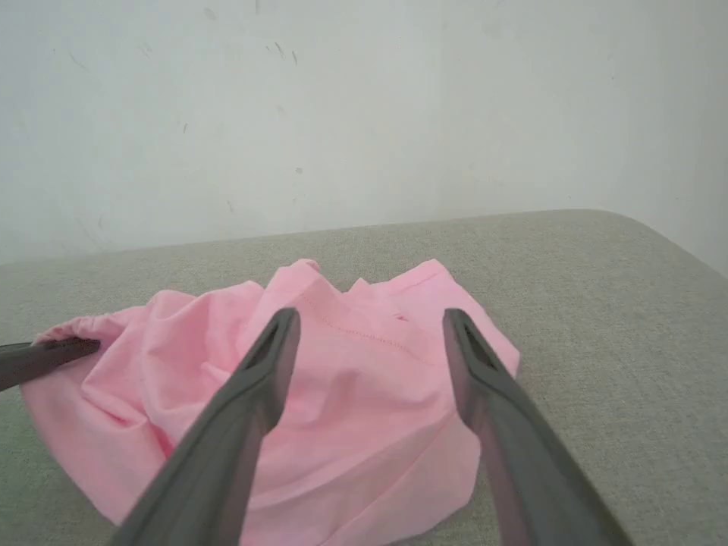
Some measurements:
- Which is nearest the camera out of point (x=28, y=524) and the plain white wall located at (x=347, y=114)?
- point (x=28, y=524)
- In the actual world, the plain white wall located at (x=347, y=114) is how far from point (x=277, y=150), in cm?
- ~11.9 cm
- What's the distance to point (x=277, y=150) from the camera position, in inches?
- ~22.3 in
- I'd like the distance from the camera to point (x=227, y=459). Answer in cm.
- ~6.6 cm
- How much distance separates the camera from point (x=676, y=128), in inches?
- ~21.2 in
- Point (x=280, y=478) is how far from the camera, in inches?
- ~5.7 in
